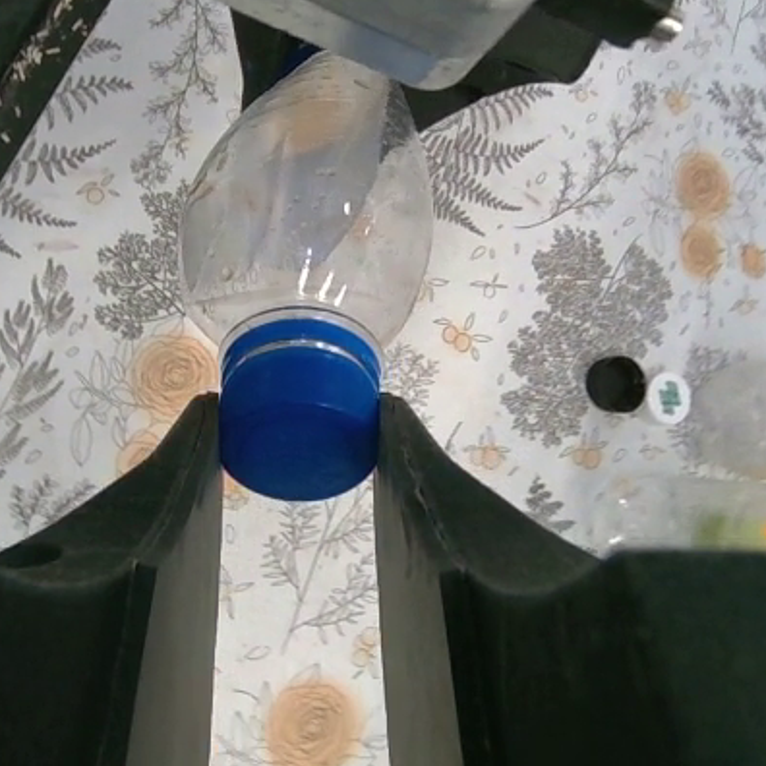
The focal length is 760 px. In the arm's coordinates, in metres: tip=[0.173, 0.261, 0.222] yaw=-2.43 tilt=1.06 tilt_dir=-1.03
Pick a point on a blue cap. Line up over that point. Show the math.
Blue cap: pixel (300, 376)
Where the gripper would land: (305, 413)
Gap right in the image ≈ -0.006 m
Gap up in the image ≈ 0.007 m
Image right, in the arm's axes = (cos(yaw), sin(yaw)) = (cos(-2.43), sin(-2.43)) = (-0.757, -0.653)
Image up, in the arm's axes = (-sin(yaw), cos(yaw)) = (0.653, -0.757)
Move = gap right * image right + gap up * image up = -0.006 * (-0.757, -0.653) + 0.007 * (0.653, -0.757) = (0.009, -0.001) m
Target = tip + move = (0.173, 0.261) + (0.009, -0.001) = (0.182, 0.260) m
Distance to move = sqrt(0.009^2 + (-0.001)^2) = 0.009 m
Lined up to begin with (within 0.02 m)? 0.009 < 0.02, so yes
